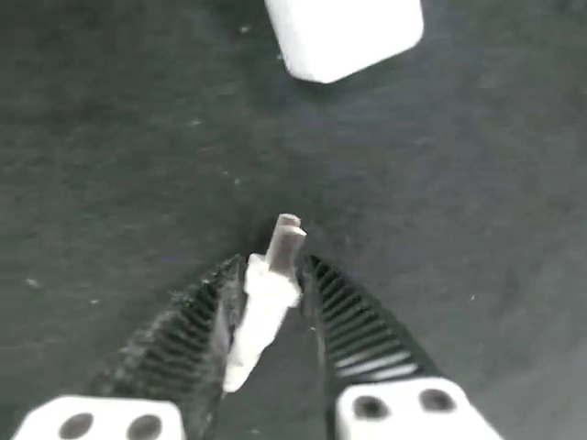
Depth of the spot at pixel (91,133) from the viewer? Close to 3.9 in.
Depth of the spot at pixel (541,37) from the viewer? Close to 5.4 in.
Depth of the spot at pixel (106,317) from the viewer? Close to 4.6 in.
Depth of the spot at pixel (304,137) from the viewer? Close to 4.7 in.
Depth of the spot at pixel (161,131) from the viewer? Close to 4.1 in.
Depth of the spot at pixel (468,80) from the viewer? Close to 5.2 in.
